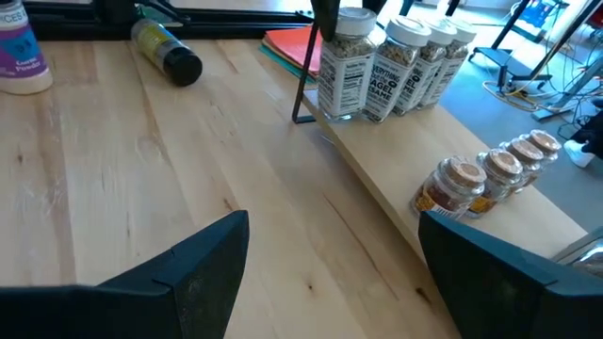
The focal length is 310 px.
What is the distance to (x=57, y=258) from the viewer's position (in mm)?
222

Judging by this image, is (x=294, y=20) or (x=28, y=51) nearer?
(x=28, y=51)

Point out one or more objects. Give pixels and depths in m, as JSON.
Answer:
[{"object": "shelf", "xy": [378, 161], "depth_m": 0.315}]

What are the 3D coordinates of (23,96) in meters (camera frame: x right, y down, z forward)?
(-0.305, -0.079, 0.323)

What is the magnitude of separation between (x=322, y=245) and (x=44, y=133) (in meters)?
0.293

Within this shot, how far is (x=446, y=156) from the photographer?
1.146 feet

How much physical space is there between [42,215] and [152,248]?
9.1cm

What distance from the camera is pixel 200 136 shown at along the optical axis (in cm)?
34.3

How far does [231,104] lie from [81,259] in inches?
9.49

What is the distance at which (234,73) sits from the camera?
44.9 cm

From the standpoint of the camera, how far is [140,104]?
35.6 centimetres

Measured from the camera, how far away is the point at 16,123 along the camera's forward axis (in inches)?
11.65

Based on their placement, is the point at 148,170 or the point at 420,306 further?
the point at 148,170

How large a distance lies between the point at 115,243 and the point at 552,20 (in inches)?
177.74

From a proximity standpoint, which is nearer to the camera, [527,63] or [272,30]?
[272,30]

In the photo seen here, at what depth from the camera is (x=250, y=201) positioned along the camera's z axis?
29.8cm

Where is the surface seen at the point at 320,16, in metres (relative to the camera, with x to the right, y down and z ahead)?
(0.012, -0.136, 0.267)

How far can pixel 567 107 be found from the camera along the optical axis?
2.668 meters
